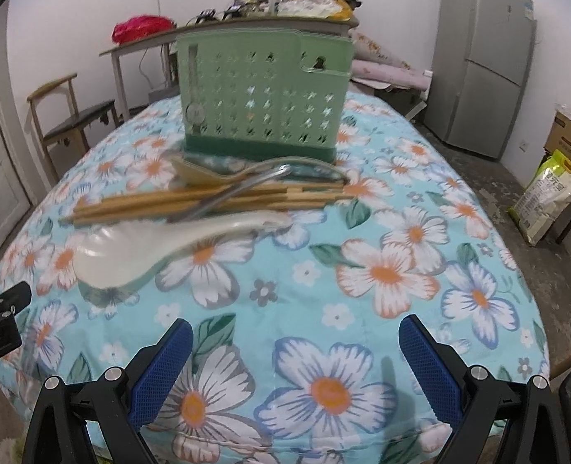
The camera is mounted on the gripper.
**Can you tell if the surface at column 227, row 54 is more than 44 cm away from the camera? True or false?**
false

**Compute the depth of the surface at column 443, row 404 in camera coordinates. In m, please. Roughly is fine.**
0.06 m from the camera.

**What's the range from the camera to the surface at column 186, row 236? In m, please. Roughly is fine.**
Looks like 0.18 m.

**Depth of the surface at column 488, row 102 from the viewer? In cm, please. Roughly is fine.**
Close to 129 cm.

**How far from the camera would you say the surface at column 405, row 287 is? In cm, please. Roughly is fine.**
The camera is 15 cm from the surface at column 405, row 287.

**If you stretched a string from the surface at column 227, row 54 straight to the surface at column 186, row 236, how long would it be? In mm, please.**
About 171 mm.

